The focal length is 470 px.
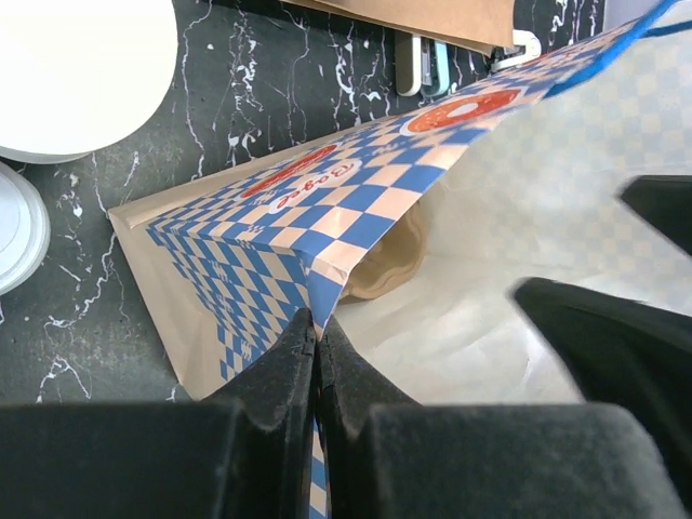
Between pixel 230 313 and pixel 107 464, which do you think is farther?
pixel 230 313

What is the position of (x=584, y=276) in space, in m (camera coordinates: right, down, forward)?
(0.155, 0.011, 0.310)

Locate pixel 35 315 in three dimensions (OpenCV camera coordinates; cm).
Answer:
(-21.7, 3.9, 31.3)

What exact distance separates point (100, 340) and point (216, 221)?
21.6 centimetres

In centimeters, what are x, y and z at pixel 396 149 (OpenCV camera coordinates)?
(1.7, -3.7, 15.7)

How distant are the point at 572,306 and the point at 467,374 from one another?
20.4 cm

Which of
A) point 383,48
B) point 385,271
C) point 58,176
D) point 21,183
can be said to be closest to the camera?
point 21,183

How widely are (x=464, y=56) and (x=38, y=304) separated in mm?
474

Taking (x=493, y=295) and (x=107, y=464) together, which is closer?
(x=107, y=464)

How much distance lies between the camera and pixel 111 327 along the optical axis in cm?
34.3

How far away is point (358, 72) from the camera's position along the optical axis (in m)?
0.444

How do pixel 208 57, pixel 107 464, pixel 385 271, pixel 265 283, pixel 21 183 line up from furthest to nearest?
pixel 385 271, pixel 208 57, pixel 21 183, pixel 265 283, pixel 107 464

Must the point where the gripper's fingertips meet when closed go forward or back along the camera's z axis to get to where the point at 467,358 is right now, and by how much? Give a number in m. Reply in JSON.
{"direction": "forward", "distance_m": 0.192}

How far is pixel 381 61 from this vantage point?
458mm

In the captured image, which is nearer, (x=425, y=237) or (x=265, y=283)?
(x=265, y=283)

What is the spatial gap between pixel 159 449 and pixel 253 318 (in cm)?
15.7

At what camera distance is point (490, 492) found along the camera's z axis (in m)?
0.030

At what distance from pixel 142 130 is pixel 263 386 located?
315mm

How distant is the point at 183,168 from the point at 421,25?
0.250 metres

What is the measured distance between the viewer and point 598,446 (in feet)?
0.105

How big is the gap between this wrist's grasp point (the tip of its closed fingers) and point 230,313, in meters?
0.071

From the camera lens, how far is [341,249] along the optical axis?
12.0 centimetres

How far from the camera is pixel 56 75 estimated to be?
14.9 centimetres

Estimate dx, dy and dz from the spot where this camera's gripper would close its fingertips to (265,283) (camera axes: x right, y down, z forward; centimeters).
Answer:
(-1.7, -1.1, 0.5)

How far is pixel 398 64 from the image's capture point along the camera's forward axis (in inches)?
18.16

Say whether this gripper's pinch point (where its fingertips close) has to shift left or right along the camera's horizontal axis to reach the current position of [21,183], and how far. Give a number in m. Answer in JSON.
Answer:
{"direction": "left", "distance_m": 0.190}

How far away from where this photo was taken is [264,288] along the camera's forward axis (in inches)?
6.14
